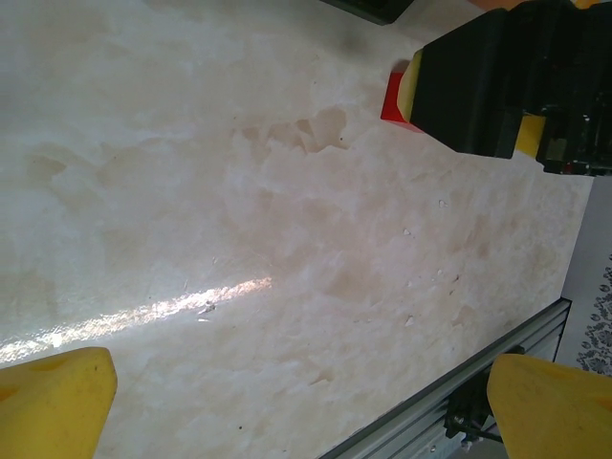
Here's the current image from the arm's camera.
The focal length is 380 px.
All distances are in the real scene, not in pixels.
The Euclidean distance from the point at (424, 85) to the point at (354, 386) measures 25.8 centimeters.
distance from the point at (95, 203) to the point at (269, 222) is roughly 9.6 centimeters
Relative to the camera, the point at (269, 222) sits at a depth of 22.8 centimeters.
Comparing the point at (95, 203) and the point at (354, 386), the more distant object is the point at (354, 386).
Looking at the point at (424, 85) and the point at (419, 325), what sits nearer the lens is the point at (424, 85).
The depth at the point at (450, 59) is 17.1 centimeters.
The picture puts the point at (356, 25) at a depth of 22.8 centimeters.
